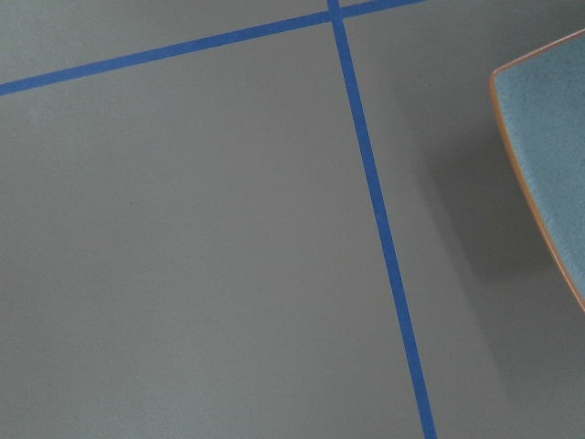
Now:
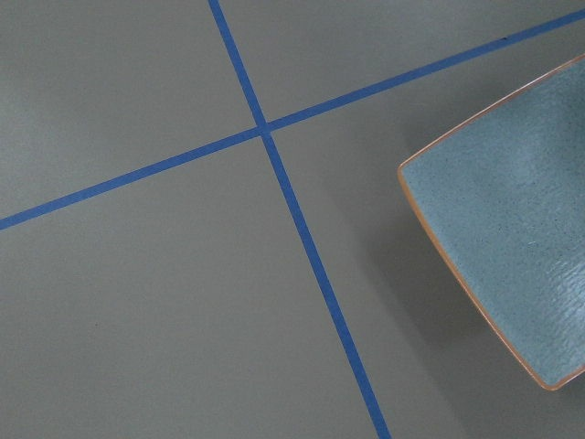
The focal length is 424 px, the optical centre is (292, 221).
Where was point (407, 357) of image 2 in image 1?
[449, 284]
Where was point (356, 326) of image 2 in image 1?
[402, 246]
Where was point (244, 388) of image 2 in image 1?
[277, 288]
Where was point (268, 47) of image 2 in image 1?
out of view
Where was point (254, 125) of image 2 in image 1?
[325, 8]
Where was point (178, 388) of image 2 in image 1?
[210, 278]
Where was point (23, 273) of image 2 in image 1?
[58, 137]
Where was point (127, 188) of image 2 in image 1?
[176, 61]
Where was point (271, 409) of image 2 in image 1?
[301, 313]
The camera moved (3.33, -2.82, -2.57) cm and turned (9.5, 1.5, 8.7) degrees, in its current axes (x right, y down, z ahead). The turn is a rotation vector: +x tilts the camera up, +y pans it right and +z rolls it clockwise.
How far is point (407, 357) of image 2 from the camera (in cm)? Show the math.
Match in image 1: (449, 284)
Lens distortion: small
Corrected for the turn = (449, 284) rotated by (-9.5, -1.5, -8.7) degrees = (455, 332)
Parallax in x = 455 - 407 = 48 px
Pixels from centre = 455 - 292 = 163 px
Depth = (focal length · move right - pixels from centre · move ahead) / parallax = (424 · 3.33 - 163 · (-2.57)) / 48 = (1411.92 - (-418.91)) / 48 = 1830.83 / 48 = 38.1 cm
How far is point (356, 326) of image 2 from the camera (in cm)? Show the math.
Match in image 1: (402, 246)
Lens distortion: small
Corrected for the turn = (402, 246) rotated by (-9.5, -1.5, -8.7) degrees = (400, 301)
Parallax in x = 400 - 356 = 44 px
Pixels from centre = 400 - 292 = 108 px
Depth = (focal length · move right - pixels from centre · move ahead) / parallax = (424 · 3.33 - 108 · (-2.57)) / 44 = (1411.92 - (-277.56)) / 44 = 1689.48 / 44 = 38.4 cm
